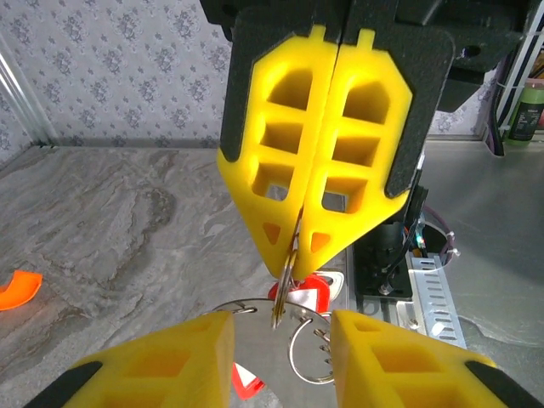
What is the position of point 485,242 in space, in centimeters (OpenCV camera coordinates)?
(30.3, 5.5, 47.8)

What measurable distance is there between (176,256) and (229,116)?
1.445 feet

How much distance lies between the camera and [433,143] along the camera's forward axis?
68.1 centimetres

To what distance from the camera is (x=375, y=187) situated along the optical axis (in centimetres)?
8.5

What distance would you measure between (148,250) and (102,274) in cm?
7.0

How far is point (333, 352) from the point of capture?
3.33 inches

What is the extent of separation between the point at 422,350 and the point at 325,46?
0.071 m

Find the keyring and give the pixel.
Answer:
(288, 281)

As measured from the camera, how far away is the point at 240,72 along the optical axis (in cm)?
8.3

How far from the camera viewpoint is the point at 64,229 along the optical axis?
55.1cm

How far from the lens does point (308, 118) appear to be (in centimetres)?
8.3

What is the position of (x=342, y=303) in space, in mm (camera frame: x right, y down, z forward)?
(83, 125, 420)

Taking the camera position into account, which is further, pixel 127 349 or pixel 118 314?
pixel 118 314

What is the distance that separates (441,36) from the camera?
7.5 centimetres

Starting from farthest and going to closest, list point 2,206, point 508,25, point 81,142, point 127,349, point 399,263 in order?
point 81,142 → point 2,206 → point 399,263 → point 508,25 → point 127,349

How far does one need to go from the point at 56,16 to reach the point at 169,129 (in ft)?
0.975

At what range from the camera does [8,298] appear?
16.80 inches

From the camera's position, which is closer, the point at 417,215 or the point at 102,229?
the point at 417,215
